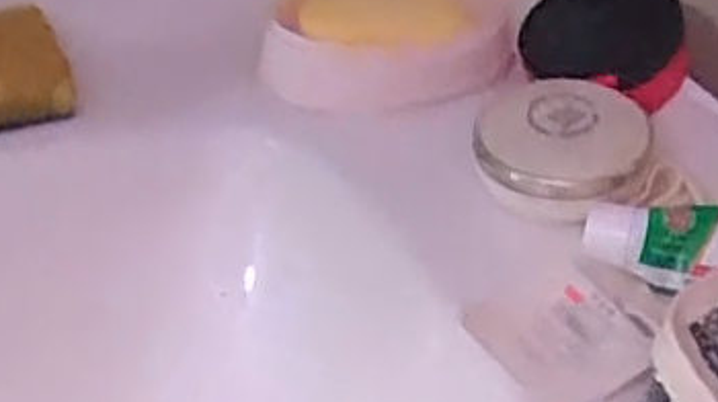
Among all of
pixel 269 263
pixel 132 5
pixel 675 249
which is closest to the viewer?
pixel 675 249

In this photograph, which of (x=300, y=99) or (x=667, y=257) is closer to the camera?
(x=667, y=257)

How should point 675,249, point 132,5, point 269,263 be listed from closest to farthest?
point 675,249
point 269,263
point 132,5

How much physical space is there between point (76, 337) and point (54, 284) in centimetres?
2.4

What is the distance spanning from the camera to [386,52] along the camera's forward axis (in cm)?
50.5

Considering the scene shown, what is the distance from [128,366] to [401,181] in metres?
0.140

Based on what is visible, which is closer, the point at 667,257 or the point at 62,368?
the point at 667,257

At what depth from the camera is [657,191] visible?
46.0 cm

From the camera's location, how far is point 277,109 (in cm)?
52.1

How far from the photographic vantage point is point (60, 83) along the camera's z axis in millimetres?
494

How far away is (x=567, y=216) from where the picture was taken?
1.473 ft

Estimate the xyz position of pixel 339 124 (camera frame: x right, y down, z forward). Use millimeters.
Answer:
(-9, -34, 509)

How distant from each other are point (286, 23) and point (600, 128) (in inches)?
6.02

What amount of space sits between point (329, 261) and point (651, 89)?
15.9 cm

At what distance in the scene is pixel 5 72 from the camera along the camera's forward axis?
18.99 inches

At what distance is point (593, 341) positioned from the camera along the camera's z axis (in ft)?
1.331

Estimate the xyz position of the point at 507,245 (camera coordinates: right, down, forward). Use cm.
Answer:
(5.8, 1.7, 44.5)

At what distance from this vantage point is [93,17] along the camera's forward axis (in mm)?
531

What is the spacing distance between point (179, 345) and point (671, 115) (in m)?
0.232

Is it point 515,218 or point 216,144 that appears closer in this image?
point 515,218

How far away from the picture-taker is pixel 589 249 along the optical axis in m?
0.435

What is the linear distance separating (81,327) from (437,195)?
0.160 meters

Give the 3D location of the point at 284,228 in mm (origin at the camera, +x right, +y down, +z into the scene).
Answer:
(-31, 12, 480)
